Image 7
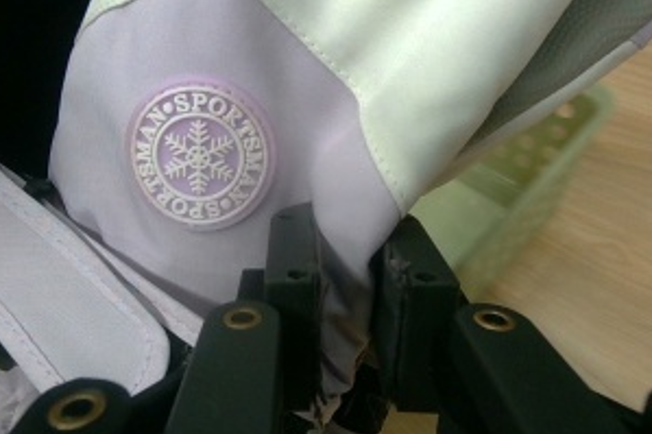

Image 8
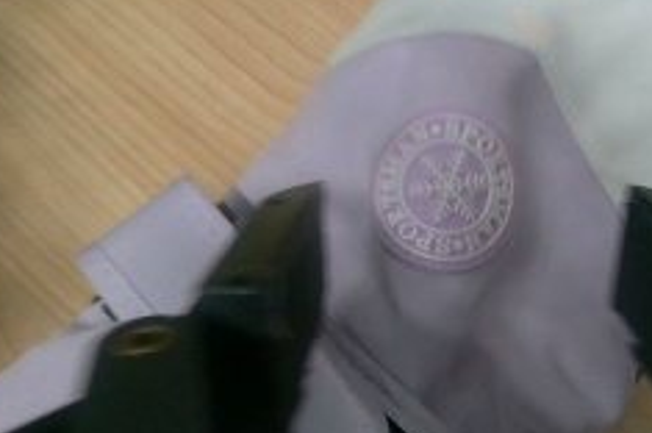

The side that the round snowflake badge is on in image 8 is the right.
